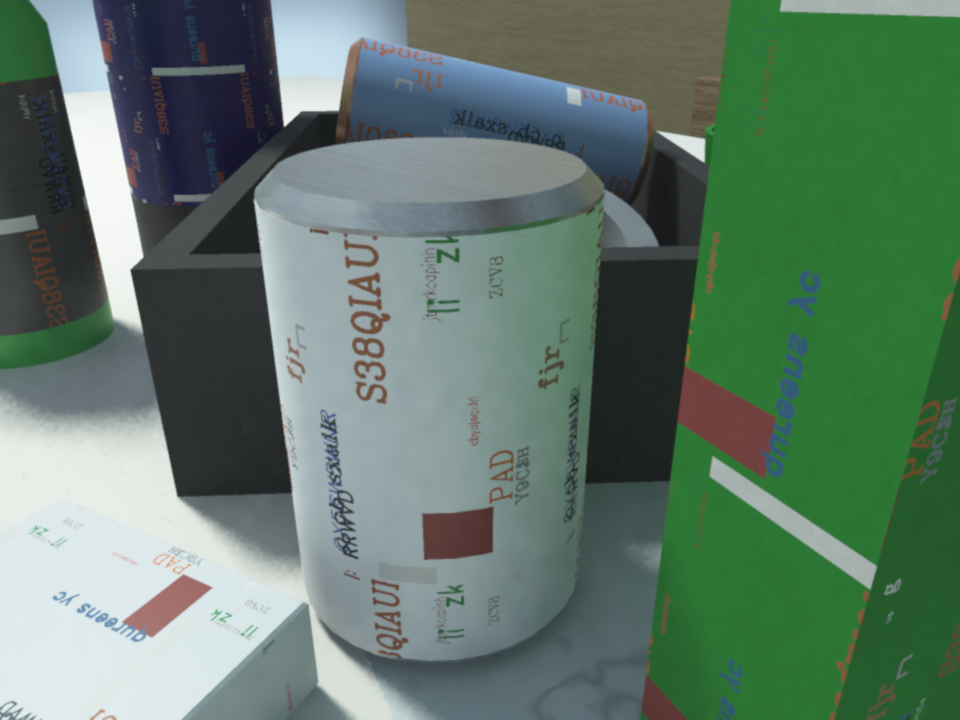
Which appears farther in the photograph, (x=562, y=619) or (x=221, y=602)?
(x=562, y=619)

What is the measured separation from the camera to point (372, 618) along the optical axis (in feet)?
0.576

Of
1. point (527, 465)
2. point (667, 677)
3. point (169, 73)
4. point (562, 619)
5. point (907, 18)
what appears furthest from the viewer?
point (169, 73)

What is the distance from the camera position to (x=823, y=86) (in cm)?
8.8

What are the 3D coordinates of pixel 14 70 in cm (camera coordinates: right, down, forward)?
(-17.5, -10.9, 29.1)

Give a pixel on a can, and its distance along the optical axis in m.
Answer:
(492, 109), 0.320 m

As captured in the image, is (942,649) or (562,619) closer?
(942,649)

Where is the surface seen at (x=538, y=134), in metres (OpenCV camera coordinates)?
(0.024, -0.094, 0.324)

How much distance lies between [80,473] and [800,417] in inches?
9.24

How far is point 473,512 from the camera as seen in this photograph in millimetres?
161

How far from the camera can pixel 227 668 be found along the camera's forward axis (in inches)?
5.93

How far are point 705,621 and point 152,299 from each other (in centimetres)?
16.6

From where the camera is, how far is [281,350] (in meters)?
0.163

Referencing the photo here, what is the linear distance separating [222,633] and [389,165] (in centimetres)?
10.3

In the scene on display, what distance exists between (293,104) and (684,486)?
104.7 cm

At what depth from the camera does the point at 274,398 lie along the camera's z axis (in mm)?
230

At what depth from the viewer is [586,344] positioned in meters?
0.166

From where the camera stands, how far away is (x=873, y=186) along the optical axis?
0.278ft
